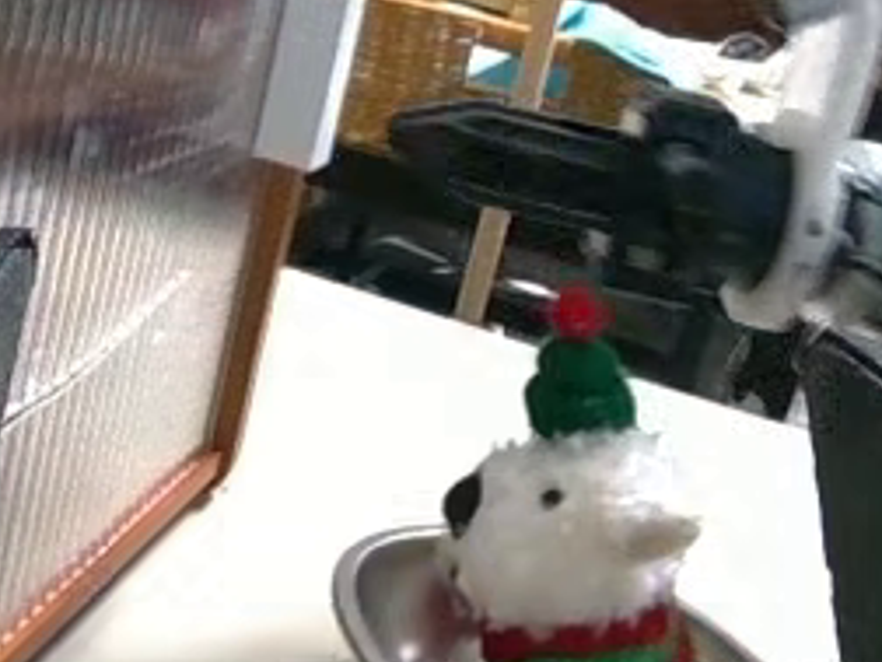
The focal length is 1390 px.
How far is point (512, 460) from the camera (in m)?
0.374
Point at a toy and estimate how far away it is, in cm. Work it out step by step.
Position in the image: (565, 534)
Edges: (466, 607), (691, 540)
Span in the image = sqrt((691 - 466)^2 + (607 - 540)^2) = 235 px
True span ≈ 6.4 cm
Distance from the camera = focal length * true span / span in the image = 1390 * 6.4 / 235 = 37.9 cm
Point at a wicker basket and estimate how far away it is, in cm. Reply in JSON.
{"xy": [432, 43], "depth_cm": 109.6}
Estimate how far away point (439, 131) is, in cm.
42.6
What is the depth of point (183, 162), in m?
0.402
